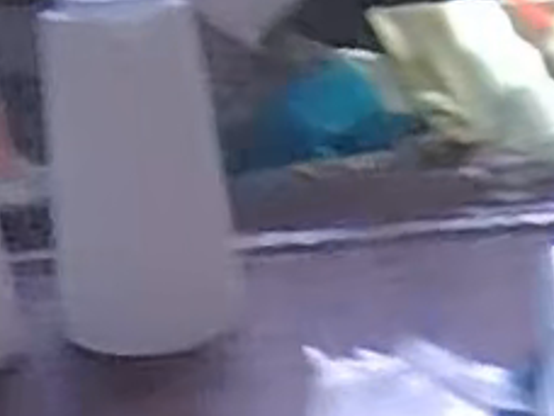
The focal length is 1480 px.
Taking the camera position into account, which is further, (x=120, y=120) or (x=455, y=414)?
(x=120, y=120)

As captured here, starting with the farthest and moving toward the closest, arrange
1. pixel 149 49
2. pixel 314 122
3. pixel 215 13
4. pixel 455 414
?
pixel 314 122 → pixel 215 13 → pixel 149 49 → pixel 455 414

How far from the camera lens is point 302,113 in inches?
72.07

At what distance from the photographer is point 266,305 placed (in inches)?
44.44

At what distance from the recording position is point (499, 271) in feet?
3.752

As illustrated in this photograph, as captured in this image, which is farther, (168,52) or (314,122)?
(314,122)

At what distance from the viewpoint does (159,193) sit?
102.1cm

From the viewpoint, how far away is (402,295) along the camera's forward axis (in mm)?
1127

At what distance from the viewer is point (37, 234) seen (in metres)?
1.093

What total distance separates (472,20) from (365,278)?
110.5cm

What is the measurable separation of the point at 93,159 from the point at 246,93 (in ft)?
2.606

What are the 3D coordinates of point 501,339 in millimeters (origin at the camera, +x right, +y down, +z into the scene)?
(159, 93, 1038)

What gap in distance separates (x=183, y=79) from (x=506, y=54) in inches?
46.27

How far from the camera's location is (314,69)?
187.5cm

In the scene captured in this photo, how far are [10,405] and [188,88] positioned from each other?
0.244 meters

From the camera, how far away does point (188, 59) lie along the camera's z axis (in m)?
1.019

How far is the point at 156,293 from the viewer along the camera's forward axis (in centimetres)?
102.9

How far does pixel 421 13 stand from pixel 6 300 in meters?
1.330

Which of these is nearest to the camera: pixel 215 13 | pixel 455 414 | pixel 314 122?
pixel 455 414

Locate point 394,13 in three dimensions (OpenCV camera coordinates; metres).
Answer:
(0.179, -0.294, 2.255)

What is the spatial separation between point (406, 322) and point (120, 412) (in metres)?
0.235

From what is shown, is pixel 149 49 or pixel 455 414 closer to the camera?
pixel 455 414

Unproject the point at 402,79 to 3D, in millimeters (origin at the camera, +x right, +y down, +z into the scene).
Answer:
(188, -193, 2224)
